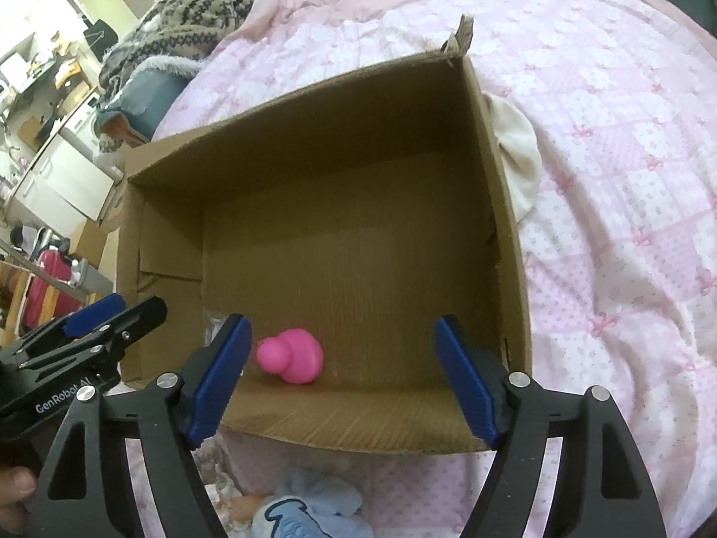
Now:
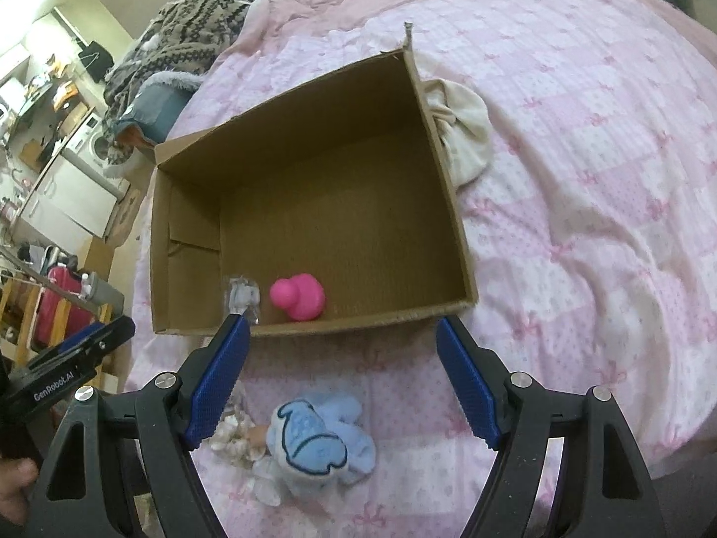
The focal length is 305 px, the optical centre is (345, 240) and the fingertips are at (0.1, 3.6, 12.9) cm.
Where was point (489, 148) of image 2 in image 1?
[536, 186]
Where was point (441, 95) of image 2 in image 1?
[486, 112]
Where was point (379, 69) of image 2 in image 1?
[425, 76]
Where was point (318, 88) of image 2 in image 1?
[342, 89]
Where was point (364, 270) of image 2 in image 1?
[374, 332]
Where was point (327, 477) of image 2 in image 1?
out of view
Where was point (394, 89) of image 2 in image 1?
[438, 101]
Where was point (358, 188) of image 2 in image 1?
[374, 223]
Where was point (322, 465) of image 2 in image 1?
out of view
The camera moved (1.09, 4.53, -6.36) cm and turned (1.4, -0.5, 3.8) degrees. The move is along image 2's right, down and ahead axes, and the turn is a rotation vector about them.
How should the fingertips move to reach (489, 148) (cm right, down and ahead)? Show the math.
In image 1: (536, 186)
Lens distortion: too large to triangulate
Depth ≈ 28.6 cm
Right of the camera ≈ 15.3 cm
Down from the camera ≈ -9.7 cm
From the fingertips = (right, down, depth) − fingertips = (15.3, -9.7, 28.6) − (0.1, 3.6, 12.9) = (15.2, -13.3, 15.7) cm
Between the fingers? no
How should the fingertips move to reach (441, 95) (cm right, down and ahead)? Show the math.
In image 1: (486, 112)
Lens distortion: too large to triangulate
Depth ≈ 28.6 cm
Right of the camera ≈ 10.2 cm
Down from the camera ≈ -15.4 cm
From the fingertips = (right, down, depth) − fingertips = (10.2, -15.4, 28.6) − (0.1, 3.6, 12.9) = (10.1, -19.0, 15.7) cm
Between the fingers? no
